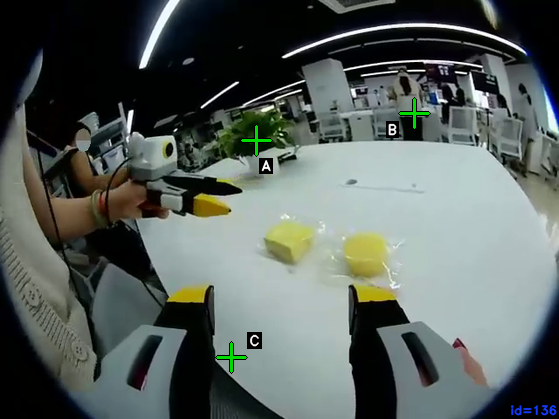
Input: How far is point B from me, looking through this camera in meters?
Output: 1.849 m.
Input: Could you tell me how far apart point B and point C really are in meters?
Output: 3.004 m.
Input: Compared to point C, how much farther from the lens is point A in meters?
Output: 0.548 m.
